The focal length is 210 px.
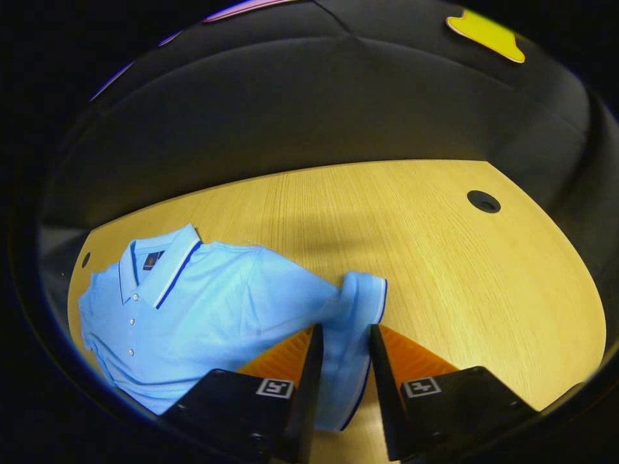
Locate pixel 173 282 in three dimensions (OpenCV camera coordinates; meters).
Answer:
(-0.162, 0.064, 0.198)

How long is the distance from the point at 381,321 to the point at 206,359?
156mm

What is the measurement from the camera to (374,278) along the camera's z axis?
0.513 feet

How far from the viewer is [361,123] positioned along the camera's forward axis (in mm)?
250

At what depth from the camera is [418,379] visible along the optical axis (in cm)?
5.5

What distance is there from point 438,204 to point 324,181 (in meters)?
0.165

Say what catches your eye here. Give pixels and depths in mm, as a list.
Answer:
- shirt [202, 315]: 166 mm
- table [446, 270]: 155 mm

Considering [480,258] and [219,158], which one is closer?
[480,258]

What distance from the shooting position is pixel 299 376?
2.90 inches

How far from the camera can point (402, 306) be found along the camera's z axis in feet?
0.466

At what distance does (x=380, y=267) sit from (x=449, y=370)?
0.123 m

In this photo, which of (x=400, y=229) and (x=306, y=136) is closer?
(x=400, y=229)

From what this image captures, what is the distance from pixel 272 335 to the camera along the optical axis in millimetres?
145

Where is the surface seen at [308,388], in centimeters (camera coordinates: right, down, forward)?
(-0.5, 7.8, 6.7)

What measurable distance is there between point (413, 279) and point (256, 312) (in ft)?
0.463

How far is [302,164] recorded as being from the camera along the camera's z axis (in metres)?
0.322

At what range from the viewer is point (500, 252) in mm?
149

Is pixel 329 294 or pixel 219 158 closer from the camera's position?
pixel 329 294
